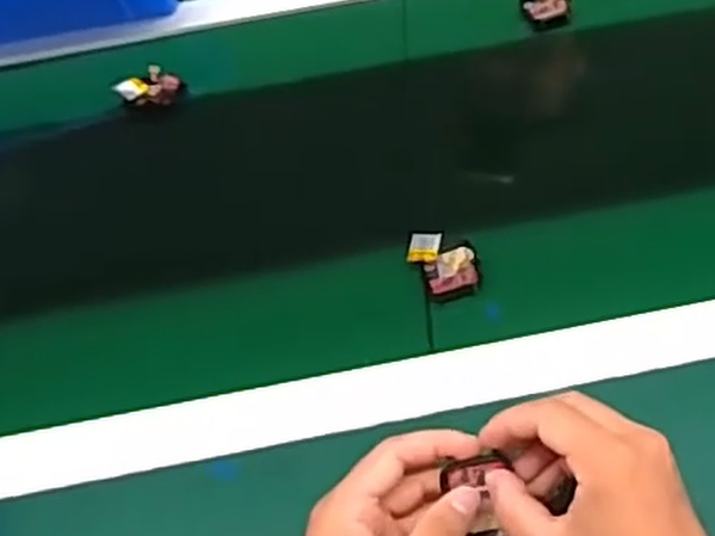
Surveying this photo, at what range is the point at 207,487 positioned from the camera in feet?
1.819

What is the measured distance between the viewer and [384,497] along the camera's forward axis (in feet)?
1.500

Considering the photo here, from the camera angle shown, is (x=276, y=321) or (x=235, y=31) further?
(x=235, y=31)

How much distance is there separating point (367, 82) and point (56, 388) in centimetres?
34.4

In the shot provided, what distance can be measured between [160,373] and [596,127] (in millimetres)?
638

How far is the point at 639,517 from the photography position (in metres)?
0.374

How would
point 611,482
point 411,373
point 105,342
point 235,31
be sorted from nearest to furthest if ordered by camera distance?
point 611,482 < point 411,373 < point 105,342 < point 235,31

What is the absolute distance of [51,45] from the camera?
2.958ft

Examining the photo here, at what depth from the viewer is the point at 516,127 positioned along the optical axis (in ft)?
3.944

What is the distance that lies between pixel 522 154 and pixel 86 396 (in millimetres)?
678

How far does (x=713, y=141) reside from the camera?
103.6 cm

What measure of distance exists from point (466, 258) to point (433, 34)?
25.7cm

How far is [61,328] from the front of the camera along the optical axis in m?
0.702

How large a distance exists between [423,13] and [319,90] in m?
0.111

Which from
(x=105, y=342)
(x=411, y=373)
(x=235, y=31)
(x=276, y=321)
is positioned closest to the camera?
(x=411, y=373)

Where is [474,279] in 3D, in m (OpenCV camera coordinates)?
(0.078, 0.007, 0.593)

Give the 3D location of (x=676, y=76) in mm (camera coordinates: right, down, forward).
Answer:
(380, -230, 1032)

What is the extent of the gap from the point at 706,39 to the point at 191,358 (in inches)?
25.29

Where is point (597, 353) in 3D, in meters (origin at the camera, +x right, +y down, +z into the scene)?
(0.147, 0.053, 0.542)

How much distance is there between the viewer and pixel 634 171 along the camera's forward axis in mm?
1119

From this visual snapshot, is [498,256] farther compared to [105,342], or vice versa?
[105,342]

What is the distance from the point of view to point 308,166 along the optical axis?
840mm

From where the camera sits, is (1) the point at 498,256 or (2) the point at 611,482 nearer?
(2) the point at 611,482
